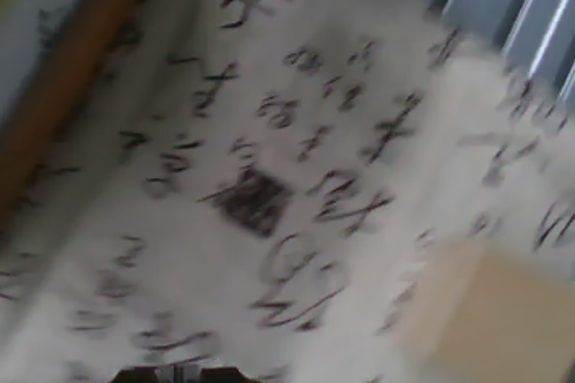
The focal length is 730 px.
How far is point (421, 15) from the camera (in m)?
0.397
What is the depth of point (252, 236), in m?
0.393
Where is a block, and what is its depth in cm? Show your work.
Pixel: (499, 322)
Edges: (465, 378), (528, 264)
Apparent size = √((528 - 465)² + (378 - 264)²) = 130 px
Actual size ≈ 5.9 cm
Depth = focal length × actual size / apparent size = 730 × 5.9 / 130 = 33.1 cm
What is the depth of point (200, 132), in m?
0.395
